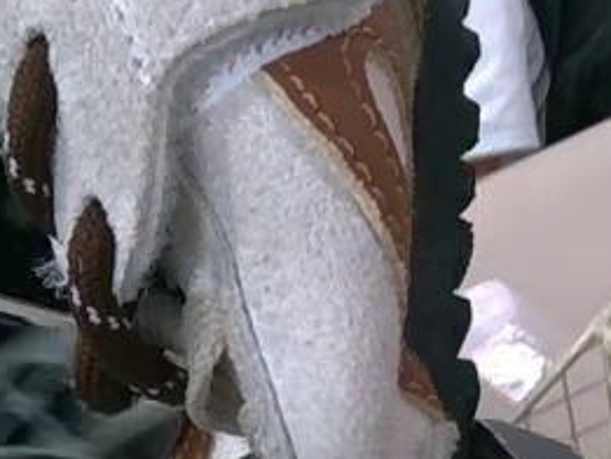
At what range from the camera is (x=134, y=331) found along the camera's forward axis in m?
0.090

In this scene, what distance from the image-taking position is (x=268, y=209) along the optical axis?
0.248ft

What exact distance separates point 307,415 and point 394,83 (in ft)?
0.113

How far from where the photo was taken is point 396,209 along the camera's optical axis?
77 mm

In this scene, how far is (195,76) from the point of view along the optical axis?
0.083m

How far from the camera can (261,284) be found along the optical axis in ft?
0.240

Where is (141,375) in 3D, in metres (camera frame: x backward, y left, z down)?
(-0.094, 0.017, 0.015)

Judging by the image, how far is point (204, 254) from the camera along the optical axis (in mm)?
79

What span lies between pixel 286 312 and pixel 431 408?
14 millimetres

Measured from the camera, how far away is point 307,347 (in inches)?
2.74

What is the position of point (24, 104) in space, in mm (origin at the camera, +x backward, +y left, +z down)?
(-95, 28, -12)

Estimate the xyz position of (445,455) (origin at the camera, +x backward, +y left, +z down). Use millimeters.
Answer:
(-69, -11, 18)

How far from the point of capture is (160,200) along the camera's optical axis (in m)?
0.081

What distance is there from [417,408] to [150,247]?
28 millimetres

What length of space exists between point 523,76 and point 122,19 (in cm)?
81.6

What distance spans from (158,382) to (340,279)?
0.102 ft

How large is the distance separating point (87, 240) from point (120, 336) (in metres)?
0.010

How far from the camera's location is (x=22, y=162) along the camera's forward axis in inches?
3.81
